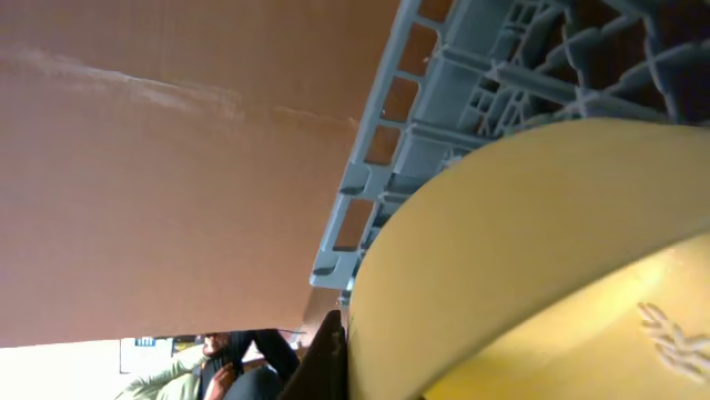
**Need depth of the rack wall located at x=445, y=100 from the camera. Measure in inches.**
12.0 inches

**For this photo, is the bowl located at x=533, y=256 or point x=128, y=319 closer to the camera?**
the bowl located at x=533, y=256

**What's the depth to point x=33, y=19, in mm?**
323 millimeters

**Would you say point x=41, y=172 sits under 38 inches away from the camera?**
yes

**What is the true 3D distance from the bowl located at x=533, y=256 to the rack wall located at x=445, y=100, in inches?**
10.6 inches

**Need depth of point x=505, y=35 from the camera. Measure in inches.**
11.5 inches

